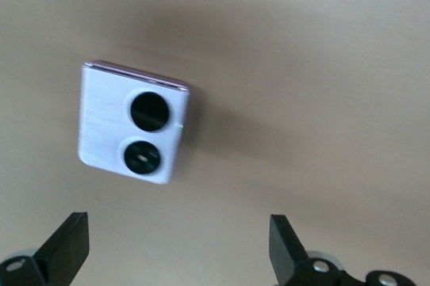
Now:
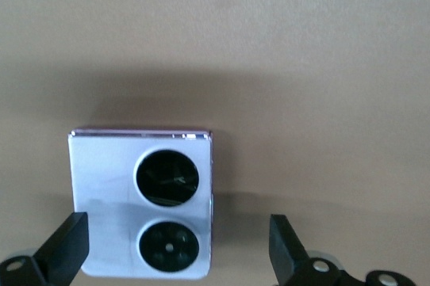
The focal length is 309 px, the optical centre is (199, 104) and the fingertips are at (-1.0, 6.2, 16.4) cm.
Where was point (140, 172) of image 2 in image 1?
[132, 103]
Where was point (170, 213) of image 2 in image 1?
[147, 136]
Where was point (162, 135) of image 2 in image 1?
[152, 81]
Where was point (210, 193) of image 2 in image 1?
[178, 128]
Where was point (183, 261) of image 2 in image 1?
[150, 169]
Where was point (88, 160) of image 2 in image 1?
[96, 86]
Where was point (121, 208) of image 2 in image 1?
[114, 125]
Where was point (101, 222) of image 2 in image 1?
[98, 130]
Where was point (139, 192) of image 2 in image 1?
[128, 117]
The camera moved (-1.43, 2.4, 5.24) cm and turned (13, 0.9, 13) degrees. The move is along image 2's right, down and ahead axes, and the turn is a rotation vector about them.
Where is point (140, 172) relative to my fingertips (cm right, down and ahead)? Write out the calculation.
In image 1: (132, 103)
Lens distortion: small, but the point shifts too little to triangulate reliably
Depth by eye: about 15.4 cm
Right of the camera = (x - centre x) * depth / focal length = (140 - 199) * 15.4 / 309 = -2.9 cm
Down from the camera = (y - centre y) * depth / focal length = (172 - 104) * 15.4 / 309 = 3.4 cm
Offset = (right, down, depth) - fingertips = (-2.9, 3.4, 15.4) - (-1.0, 6.2, 16.4) = (-1.9, -2.8, -1.0) cm
Between the fingers? no
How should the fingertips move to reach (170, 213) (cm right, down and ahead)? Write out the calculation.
In image 1: (147, 136)
Lens distortion: small
Corrected for the turn = (147, 136) rotated by (-13, -0.9, -13) degrees = (156, 222)
Shift in x = 156 - 170 = -14 px
Pixels from centre = 156 - 199 = -43 px
Depth = (focal length * move right - pixels from centre * move ahead) / shift = (309 * (-1.43) - (-43) * 5.24) / (-14) = (-441.87 - (-225.32)) / (-14) = -216.55 / (-14) = 15.5 cm
Right of the camera = (x - centre x) * depth / focal length = (170 - 199) * 15.5 / 309 = -1.5 cm
Down from the camera = (y - centre y) * depth / focal length = (213 - 104) * 15.5 / 309 = 5.5 cm
Offset = (right, down, depth) - fingertips = (-1.5, 5.5, 15.5) - (-1.0, 6.2, 16.4) = (-0.5, -0.7, -0.9) cm
Between the fingers? yes
